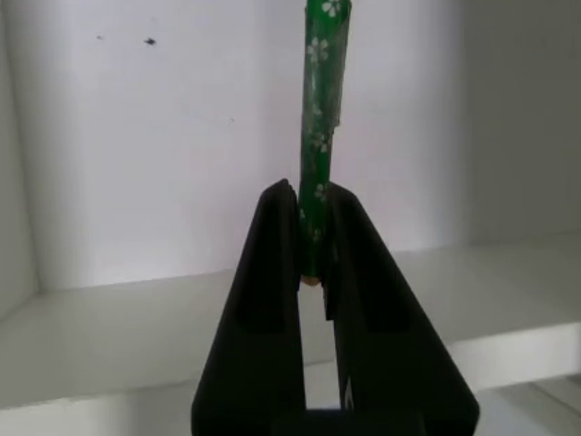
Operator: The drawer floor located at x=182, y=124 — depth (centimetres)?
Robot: 24.3
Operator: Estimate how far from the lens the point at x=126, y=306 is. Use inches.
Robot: 8.3
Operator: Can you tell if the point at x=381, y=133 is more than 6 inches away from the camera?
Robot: yep
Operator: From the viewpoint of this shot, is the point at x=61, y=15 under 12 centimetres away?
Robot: nope
